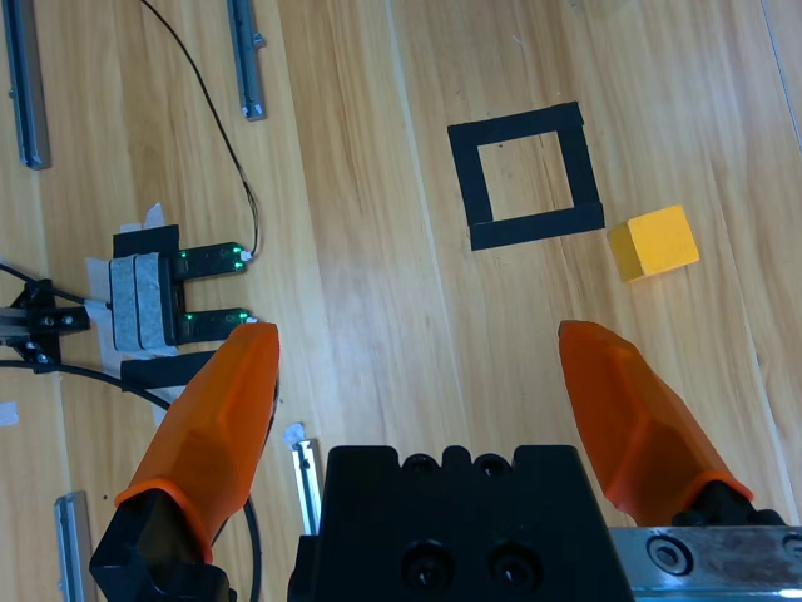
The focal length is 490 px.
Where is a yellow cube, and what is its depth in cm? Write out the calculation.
Position in the image: (653, 243)
Edge pixels: (644, 216), (661, 271)
Apparent size = sqrt((661 - 644)**2 + (271 - 216)**2) = 58 px
Actual size ~ 3.9 cm
Depth = focal length * actual size / apparent size = 490 * 3.9 / 58 = 32.9 cm
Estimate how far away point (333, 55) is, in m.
0.40
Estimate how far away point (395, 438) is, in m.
0.37
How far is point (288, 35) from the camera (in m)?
0.40
